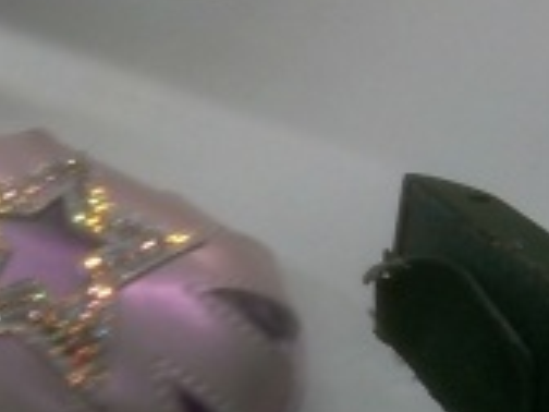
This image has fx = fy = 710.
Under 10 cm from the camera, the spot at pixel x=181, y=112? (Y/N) N
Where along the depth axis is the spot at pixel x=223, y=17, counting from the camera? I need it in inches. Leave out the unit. 9.4
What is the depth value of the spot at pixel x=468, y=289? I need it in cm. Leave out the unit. 8.8
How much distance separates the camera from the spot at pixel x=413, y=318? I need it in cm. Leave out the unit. 10.0
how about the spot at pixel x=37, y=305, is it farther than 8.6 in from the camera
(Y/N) N
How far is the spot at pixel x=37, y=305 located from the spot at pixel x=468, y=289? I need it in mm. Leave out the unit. 64
